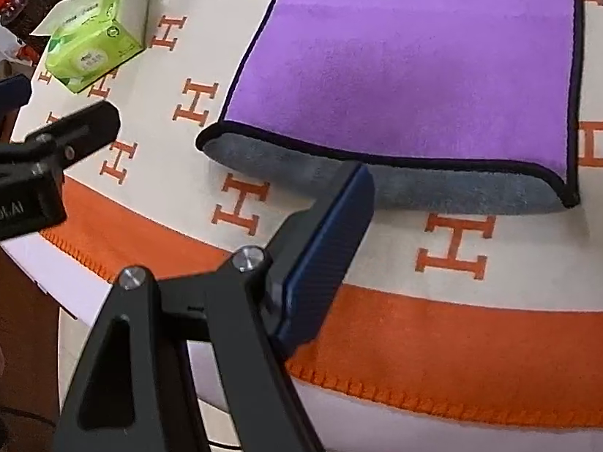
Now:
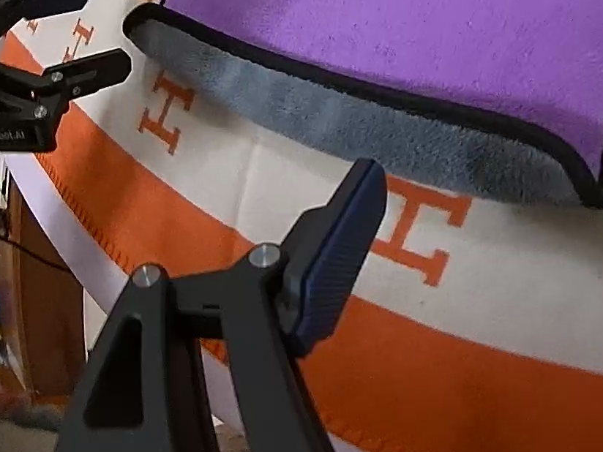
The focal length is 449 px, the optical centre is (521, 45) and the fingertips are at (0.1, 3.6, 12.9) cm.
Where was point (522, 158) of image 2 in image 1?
[526, 184]
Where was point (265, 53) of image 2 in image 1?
[337, 151]
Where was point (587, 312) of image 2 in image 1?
[580, 275]
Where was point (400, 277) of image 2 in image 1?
[458, 278]
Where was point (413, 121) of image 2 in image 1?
[456, 175]
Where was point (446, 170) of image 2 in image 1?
[481, 201]
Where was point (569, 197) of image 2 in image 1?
[555, 202]
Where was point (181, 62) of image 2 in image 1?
[261, 164]
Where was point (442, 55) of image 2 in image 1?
[460, 136]
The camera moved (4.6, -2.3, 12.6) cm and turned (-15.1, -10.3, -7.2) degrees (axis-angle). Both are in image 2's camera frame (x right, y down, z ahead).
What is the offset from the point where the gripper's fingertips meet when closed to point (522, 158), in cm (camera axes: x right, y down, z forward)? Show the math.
Match in image 1: (526, 184)
Lens distortion: small
Corrected for the turn = (526, 184) rotated by (15.1, 10.3, 7.2) degrees = (596, 67)
Shift in y = 67 - 158 = -91 px
Pixels from centre = 67 - 45 = 22 px
Depth = (focal length * move down - pixels from centre * move ahead) / shift = (449 * (-2.3) - 22 * 12.6) / (-91) = (-1032.7 - 277.2) / (-91) = -1309.9 / (-91) = 14.4 cm
Right of the camera = (x - centre x) * depth / focal length = (522 - 521) * 14.4 / 449 = 0.0 cm
Down from the camera = (y - centre y) * depth / focal length = (158 - 45) * 14.4 / 449 = 3.6 cm
Offset = (right, down, depth) - fingertips = (0.0, 3.6, 14.4) - (0.1, 3.6, 12.9) = (-0.1, 0.0, 1.5) cm
Would closing now pinch that exact spot? maybe
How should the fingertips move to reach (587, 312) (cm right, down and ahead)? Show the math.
Match in image 1: (580, 275)
Lens distortion: significant, but it mostly cancels in the depth
Corrected for the turn = (580, 275) rotated by (15.1, 10.3, 7.2) degrees = (635, 156)
Shift in y = 156 - 312 = -156 px
Pixels from centre = 156 - 45 = 111 px
Depth = (focal length * move down - pixels from centre * move ahead) / shift = (449 * (-2.3) - 111 * 12.6) / (-156) = (-1032.7 - 1398.6) / (-156) = -2431.3 / (-156) = 15.6 cm
Right of the camera ≈ 2.7 cm
Down from the camera ≈ 10.8 cm
Offset = (right, down, depth) - fingertips = (2.7, 10.8, 15.6) - (0.1, 3.6, 12.9) = (2.6, 7.2, 2.7) cm
Would closing now pinch that exact spot? no
